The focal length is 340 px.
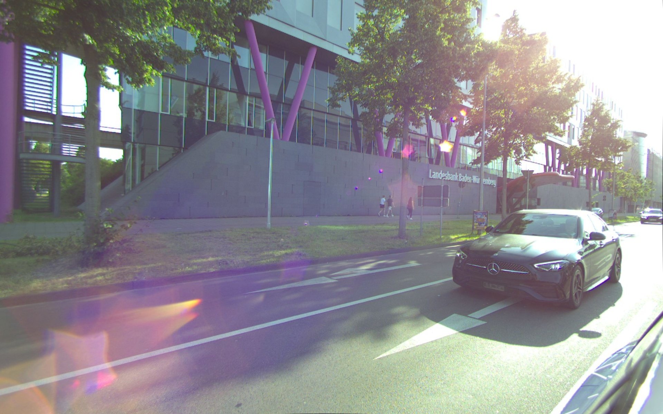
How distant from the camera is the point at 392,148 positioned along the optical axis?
3230 centimetres

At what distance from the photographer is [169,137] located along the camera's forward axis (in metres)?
20.3

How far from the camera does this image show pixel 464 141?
3975 centimetres

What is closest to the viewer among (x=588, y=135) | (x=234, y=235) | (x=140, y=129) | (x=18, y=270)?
(x=18, y=270)

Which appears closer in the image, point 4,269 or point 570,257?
point 570,257

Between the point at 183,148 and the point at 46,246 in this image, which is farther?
the point at 183,148

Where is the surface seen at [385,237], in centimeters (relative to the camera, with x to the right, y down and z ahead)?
(230, 132, 1347)

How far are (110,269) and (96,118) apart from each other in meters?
3.05

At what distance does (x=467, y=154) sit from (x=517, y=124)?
20932 millimetres

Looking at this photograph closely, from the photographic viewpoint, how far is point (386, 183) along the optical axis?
29488mm

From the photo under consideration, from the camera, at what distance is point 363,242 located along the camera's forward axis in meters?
11.8

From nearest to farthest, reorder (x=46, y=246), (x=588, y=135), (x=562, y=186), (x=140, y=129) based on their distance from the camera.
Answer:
(x=46, y=246) → (x=140, y=129) → (x=588, y=135) → (x=562, y=186)

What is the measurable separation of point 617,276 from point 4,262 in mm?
12310

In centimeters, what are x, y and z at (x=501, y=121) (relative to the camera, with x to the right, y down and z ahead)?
(1083, -488, 2134)

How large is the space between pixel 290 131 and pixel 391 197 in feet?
30.6

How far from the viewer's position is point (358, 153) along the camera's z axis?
27212 mm

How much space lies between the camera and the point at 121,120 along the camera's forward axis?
18.7 metres

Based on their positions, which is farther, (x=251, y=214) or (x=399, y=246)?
(x=251, y=214)

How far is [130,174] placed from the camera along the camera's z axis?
70.2ft

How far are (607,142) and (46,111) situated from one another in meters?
44.1

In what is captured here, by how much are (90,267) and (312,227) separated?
10.0m

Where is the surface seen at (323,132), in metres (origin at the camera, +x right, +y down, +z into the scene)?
(-0.29, -5.36, 27.27)

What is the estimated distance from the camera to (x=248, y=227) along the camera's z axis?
48.9 feet
